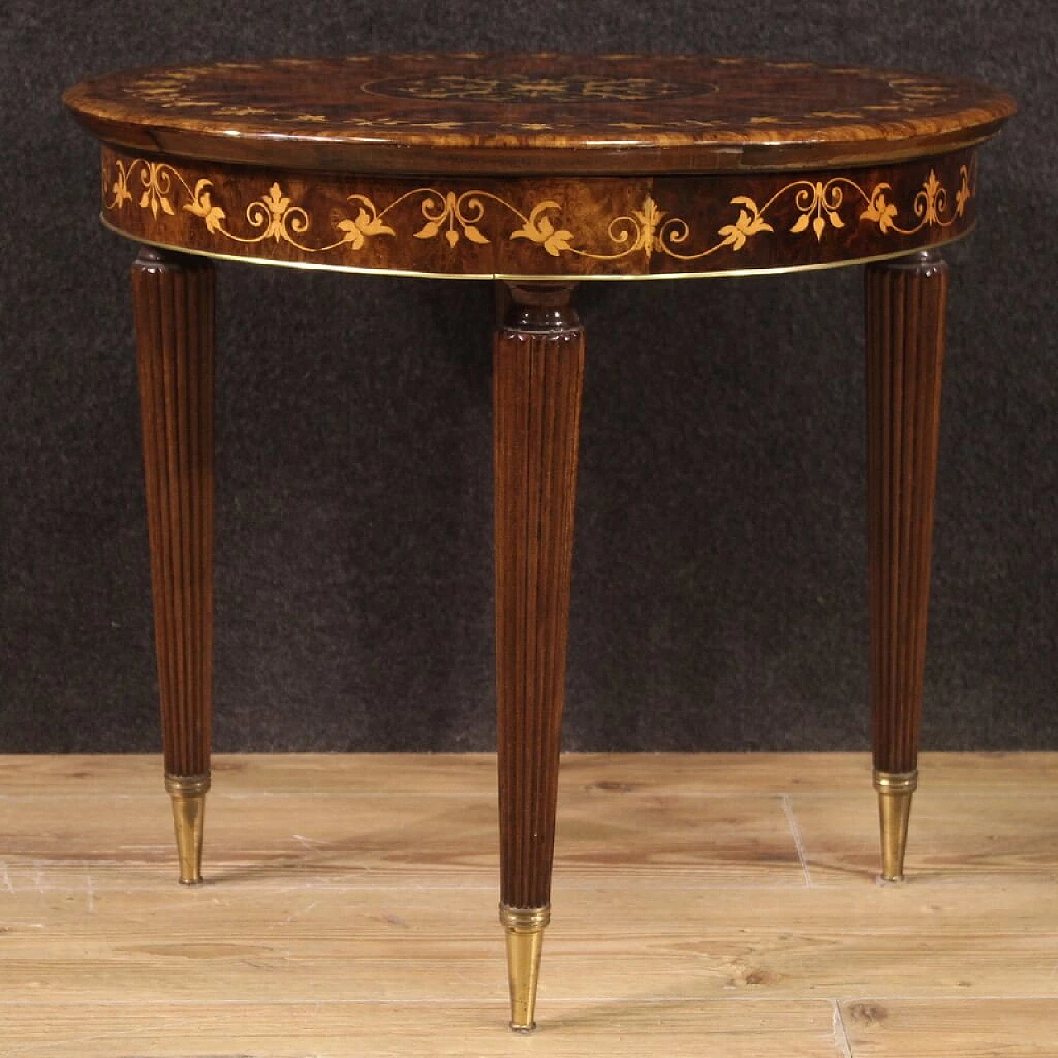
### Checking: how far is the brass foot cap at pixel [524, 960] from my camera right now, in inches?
Around 80.0 inches.

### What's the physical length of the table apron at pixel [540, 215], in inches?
22.4 inches.

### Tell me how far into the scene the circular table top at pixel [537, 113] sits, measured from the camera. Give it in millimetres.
About 1915 millimetres.

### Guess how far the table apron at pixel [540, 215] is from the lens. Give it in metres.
Depth: 1.842 metres.

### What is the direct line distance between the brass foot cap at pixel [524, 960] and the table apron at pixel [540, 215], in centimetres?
Best guess: 54.1 centimetres.

